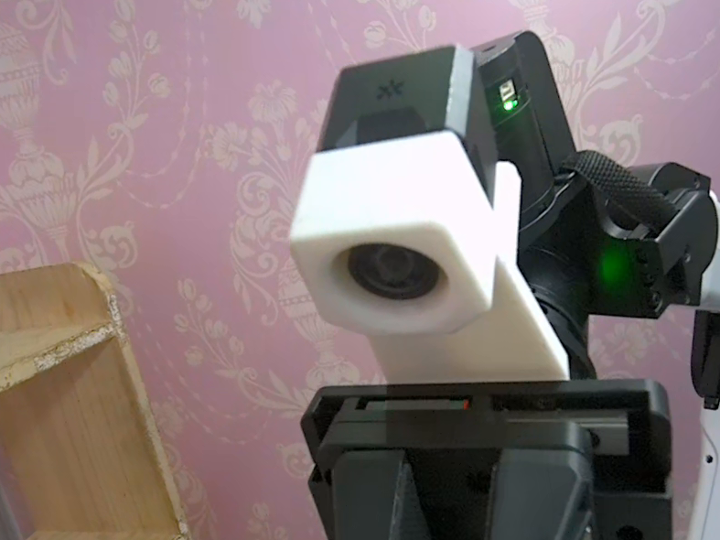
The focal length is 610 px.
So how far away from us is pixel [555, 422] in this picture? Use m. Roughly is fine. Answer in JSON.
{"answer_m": 0.15}
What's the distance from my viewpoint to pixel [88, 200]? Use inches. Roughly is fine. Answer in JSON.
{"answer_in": 28}
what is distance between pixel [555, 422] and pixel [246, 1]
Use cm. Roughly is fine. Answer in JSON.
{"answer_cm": 60}
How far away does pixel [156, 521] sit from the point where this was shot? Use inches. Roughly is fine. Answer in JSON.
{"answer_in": 24}
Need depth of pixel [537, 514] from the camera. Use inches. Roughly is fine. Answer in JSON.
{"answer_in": 5}
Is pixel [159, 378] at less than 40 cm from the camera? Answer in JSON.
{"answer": false}
